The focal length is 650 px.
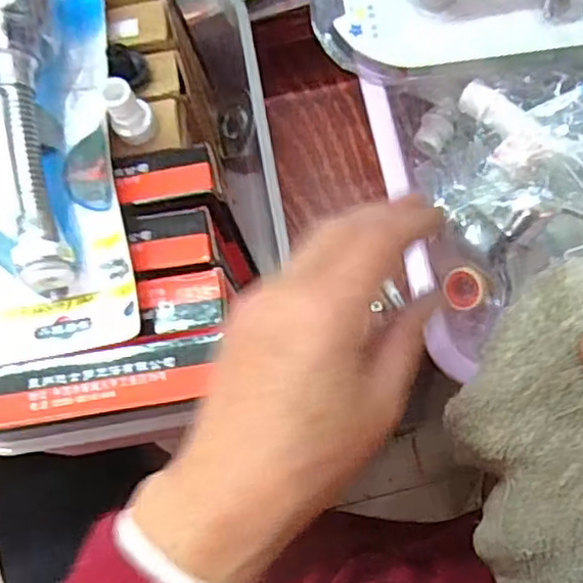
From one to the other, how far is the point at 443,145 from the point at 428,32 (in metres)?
0.066

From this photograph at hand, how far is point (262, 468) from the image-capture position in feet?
0.721

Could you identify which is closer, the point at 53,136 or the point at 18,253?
the point at 18,253

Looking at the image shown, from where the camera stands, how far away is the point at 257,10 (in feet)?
1.567

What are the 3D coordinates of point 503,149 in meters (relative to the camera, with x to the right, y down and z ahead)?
(0.129, -0.083, 0.395)

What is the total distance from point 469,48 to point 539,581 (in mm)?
310

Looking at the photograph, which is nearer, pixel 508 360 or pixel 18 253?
pixel 508 360

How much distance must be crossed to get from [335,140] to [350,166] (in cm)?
2.3

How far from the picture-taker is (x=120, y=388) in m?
0.313

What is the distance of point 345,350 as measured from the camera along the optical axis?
0.222m

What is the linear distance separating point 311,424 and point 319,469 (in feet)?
0.056

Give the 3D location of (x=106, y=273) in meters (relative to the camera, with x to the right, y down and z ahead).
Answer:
(-0.090, -0.006, 0.337)

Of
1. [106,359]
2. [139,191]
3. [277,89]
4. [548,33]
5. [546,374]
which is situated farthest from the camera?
[277,89]

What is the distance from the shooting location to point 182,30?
0.451 meters

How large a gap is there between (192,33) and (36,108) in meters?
0.146

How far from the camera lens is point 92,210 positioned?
0.354 meters

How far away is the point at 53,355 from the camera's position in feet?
1.070

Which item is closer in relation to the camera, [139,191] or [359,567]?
[139,191]

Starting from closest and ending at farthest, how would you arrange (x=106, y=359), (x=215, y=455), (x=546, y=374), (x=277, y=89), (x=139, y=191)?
(x=215, y=455) < (x=546, y=374) < (x=106, y=359) < (x=139, y=191) < (x=277, y=89)

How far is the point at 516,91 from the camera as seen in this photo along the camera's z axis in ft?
1.377

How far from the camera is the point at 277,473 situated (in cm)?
22.0

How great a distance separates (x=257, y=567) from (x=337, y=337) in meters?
0.088

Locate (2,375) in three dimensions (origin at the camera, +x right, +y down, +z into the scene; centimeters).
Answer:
(-13.6, 4.3, 32.3)
